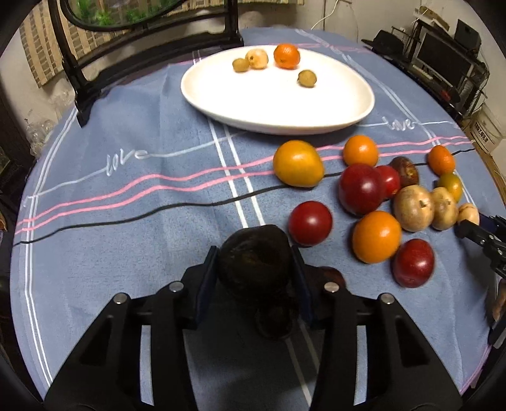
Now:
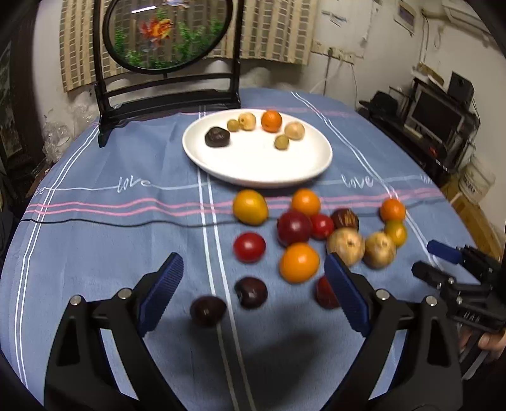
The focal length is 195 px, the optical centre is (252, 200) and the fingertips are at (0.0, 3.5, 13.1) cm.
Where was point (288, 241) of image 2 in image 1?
[357, 207]
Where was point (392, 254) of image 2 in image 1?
[456, 213]
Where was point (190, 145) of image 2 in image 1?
[192, 92]
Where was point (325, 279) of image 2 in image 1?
[405, 253]
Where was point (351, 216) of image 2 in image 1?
[412, 168]
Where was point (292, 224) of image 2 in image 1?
[363, 184]
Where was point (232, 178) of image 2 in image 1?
[260, 125]
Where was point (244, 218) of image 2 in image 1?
[295, 180]
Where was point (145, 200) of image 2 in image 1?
[144, 179]
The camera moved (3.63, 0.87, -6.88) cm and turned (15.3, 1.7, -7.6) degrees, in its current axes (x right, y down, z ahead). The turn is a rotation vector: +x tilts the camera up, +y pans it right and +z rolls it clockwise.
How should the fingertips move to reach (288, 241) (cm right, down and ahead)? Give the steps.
Same point in image 1: (357, 207)
Lens distortion: too large to triangulate
Depth: about 19.1 cm
Right of the camera = (x - centre x) * depth / focal length = (288 - 252) * 19.1 / 195 = 3.5 cm
Down from the camera = (y - centre y) * depth / focal length = (241 - 200) * 19.1 / 195 = 4.0 cm
From the fingertips = (right, down, depth) - fingertips = (3.5, 4.0, 19.1) - (0.0, 3.5, 13.1) = (3.5, 0.5, 6.0) cm
Is that point where the fingertips would close? no
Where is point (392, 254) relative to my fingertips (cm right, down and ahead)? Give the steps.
Same point in image 1: (456, 213)
Lens distortion: too large to triangulate
Depth: about 17.6 cm
Right of the camera: about 16.1 cm
Down from the camera: about 6.3 cm
From the fingertips = (right, down, depth) - fingertips = (16.1, 6.3, 17.6) - (0.0, 3.5, 13.1) = (16.1, 2.8, 4.5) cm
Is that point where the fingertips would close? no
